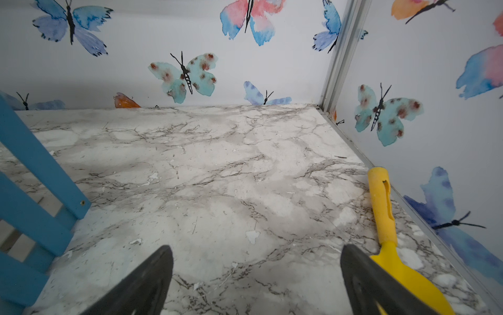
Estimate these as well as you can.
<question>Please find the distance between the yellow scoop at (381, 206) and the gripper's fingertips. Use inches. Return JSON.</question>
<answer>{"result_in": 7.9}</answer>
